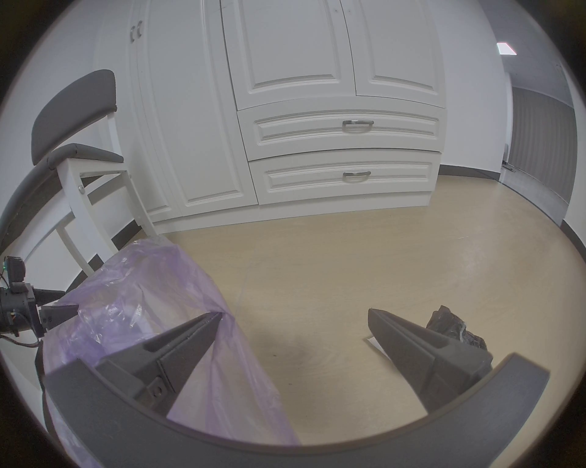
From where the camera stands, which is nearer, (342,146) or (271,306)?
(271,306)

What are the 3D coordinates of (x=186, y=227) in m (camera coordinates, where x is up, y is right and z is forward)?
(0.038, -0.561, 0.733)

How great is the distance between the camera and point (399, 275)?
0.363 metres

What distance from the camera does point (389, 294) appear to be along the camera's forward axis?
1.074 feet

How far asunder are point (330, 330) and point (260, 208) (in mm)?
536

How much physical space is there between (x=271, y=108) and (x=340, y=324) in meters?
0.635

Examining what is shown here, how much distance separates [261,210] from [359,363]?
62.2cm

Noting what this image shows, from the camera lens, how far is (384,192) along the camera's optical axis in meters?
0.593

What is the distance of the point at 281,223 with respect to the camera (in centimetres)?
66.7

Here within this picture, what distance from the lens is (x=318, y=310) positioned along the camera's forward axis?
33.3 cm

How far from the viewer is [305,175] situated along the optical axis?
57.0 centimetres

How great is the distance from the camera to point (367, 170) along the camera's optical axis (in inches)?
21.43

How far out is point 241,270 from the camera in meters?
0.467

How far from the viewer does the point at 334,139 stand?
483 millimetres

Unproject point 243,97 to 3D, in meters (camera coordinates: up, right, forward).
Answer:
(0.452, -0.165, 0.406)

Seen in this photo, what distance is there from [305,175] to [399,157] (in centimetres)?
37.5

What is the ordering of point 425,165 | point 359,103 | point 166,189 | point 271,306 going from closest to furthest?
point 271,306, point 359,103, point 425,165, point 166,189

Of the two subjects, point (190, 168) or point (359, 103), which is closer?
point (359, 103)

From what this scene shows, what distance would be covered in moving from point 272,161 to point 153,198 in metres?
0.633

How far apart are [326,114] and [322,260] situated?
47.1 cm

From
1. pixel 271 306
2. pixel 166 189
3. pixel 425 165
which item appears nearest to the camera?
pixel 271 306

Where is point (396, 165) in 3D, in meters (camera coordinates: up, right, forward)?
(0.270, 0.405, 0.521)
